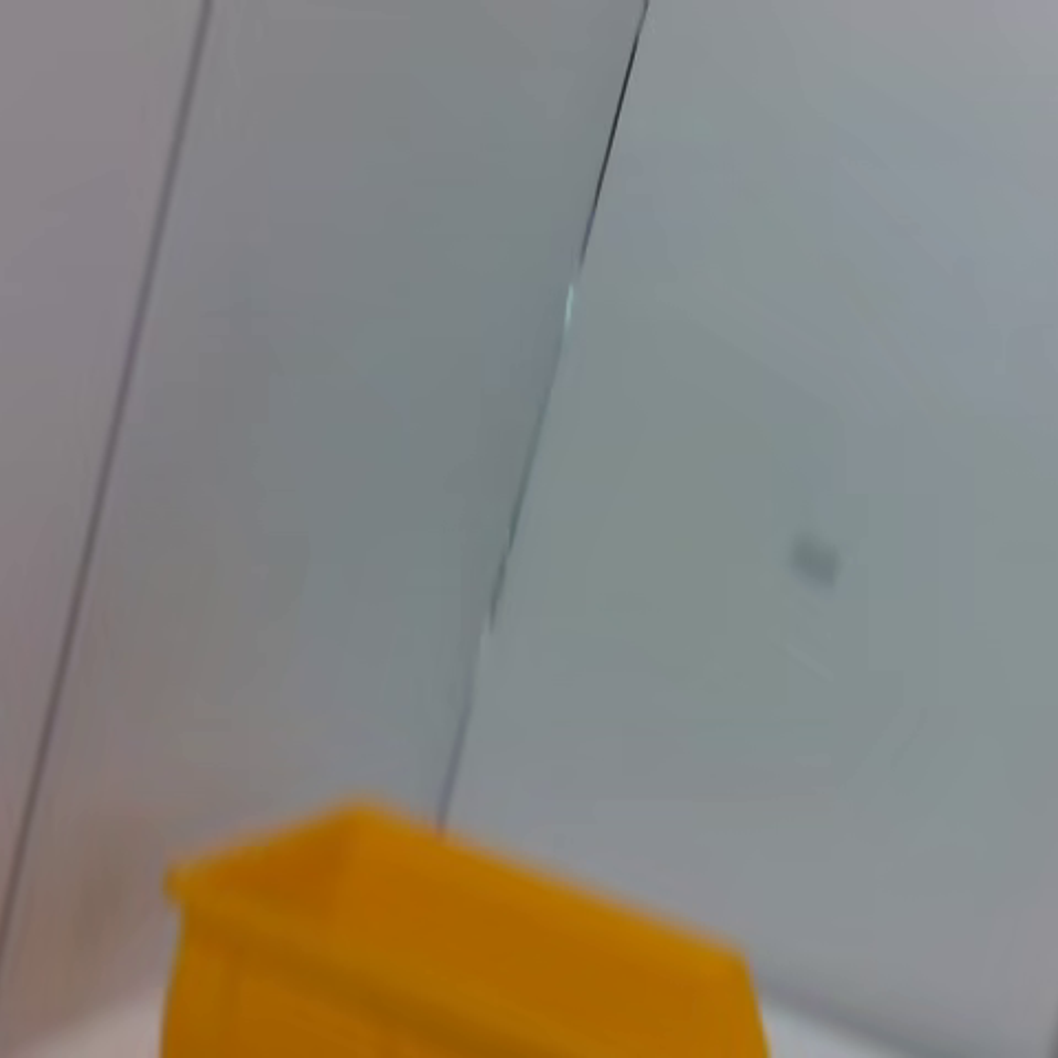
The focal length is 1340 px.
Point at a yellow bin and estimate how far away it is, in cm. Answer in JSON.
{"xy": [309, 981], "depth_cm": 45.1}
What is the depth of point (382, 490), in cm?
74.0
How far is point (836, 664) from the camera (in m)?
0.845
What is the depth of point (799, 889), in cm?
85.3
